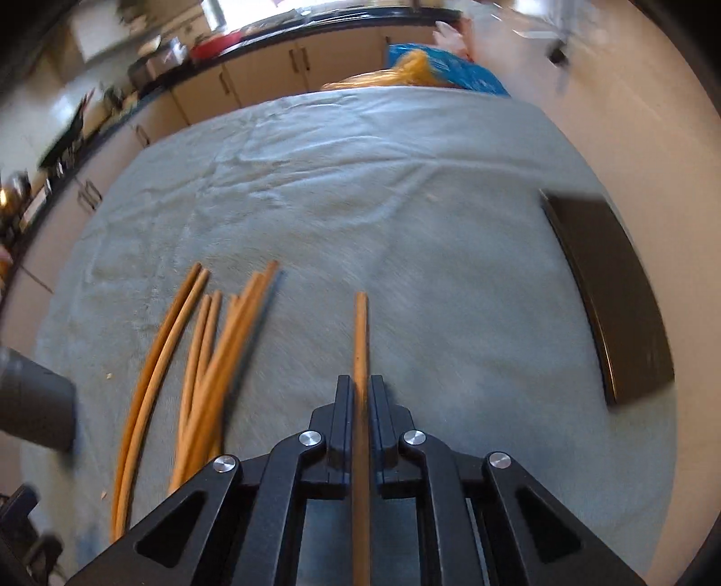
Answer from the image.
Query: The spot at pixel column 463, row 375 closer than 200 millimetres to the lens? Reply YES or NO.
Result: YES
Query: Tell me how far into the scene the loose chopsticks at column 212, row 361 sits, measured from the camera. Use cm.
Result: The z-distance from the camera to the loose chopsticks at column 212, row 361 is 13.5 centimetres.
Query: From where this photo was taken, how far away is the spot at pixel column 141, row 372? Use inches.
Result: The estimated depth of the spot at pixel column 141, row 372 from the camera is 5.9 inches.
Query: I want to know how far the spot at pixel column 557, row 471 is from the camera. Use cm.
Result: The estimated depth of the spot at pixel column 557, row 471 from the camera is 9.5 centimetres.
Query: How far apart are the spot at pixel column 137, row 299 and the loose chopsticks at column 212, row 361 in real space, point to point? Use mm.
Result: The spot at pixel column 137, row 299 and the loose chopsticks at column 212, row 361 sit about 119 millimetres from each other.
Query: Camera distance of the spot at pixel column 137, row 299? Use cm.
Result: The spot at pixel column 137, row 299 sits 17.9 centimetres from the camera.
